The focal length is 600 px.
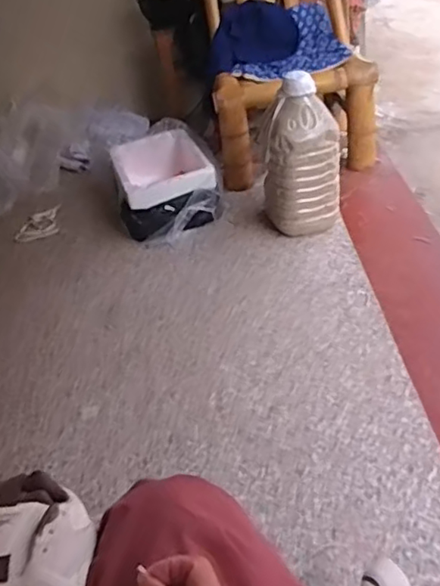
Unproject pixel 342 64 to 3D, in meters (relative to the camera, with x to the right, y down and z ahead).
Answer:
(0.340, -0.635, 1.614)

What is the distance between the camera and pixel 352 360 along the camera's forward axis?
1195 mm

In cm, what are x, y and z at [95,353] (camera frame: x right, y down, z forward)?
(-27.0, 13.0, 130.2)

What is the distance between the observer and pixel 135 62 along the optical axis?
89.22 inches

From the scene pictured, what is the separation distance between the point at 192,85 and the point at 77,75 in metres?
0.657

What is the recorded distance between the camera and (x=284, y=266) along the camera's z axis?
1436 mm

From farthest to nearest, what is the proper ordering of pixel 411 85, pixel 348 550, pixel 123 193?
pixel 411 85
pixel 123 193
pixel 348 550

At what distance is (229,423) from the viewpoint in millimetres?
1114

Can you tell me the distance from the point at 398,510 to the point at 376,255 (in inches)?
26.14

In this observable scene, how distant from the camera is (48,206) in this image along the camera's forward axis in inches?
69.09

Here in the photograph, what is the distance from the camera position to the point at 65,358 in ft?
4.263

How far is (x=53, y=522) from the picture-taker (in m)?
0.486

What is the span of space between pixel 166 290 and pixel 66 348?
10.93 inches

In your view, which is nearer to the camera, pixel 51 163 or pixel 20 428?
pixel 20 428

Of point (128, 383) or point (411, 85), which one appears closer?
point (128, 383)

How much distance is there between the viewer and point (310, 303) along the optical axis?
1.333 meters

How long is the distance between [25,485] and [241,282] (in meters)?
0.940

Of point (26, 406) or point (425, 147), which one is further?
point (425, 147)

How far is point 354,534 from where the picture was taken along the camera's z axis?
92.7cm

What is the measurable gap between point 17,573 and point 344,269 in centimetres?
108.4

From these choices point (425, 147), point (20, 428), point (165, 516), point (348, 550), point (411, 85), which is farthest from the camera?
point (411, 85)

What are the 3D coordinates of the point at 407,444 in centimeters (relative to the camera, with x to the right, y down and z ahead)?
(31.4, 25.3, 102.9)

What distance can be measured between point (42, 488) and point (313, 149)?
107.0 centimetres
